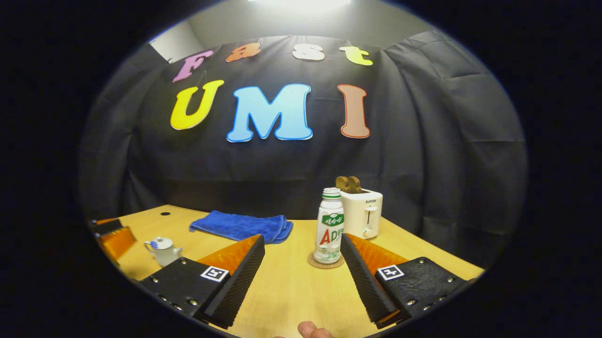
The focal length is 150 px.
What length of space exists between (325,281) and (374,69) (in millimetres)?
1124

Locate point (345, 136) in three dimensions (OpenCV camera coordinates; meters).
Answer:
(0.188, -0.179, 0.616)

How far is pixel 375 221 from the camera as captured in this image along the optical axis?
38.9 centimetres

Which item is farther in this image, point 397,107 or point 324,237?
point 397,107

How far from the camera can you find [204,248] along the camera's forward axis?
1.017ft

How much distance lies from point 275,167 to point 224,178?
0.764ft

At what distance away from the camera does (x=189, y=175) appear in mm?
575

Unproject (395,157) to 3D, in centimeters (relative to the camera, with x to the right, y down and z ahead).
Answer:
(44.8, -8.5, 61.5)

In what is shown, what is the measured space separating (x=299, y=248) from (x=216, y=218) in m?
0.341

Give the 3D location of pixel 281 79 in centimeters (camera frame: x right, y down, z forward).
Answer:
(-10.0, -51.0, 58.4)

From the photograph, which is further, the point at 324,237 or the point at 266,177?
the point at 266,177

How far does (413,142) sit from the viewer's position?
1.890ft

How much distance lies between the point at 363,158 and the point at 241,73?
2.572ft

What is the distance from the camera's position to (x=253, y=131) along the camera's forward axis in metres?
0.576

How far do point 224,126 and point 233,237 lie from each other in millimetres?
511

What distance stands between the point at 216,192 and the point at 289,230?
1.243 ft

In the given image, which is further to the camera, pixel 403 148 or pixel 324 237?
pixel 403 148

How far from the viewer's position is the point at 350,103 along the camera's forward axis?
612 mm

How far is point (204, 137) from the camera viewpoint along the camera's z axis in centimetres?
56.5

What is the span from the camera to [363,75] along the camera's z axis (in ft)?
2.039

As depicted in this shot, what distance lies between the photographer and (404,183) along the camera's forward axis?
1.951 ft
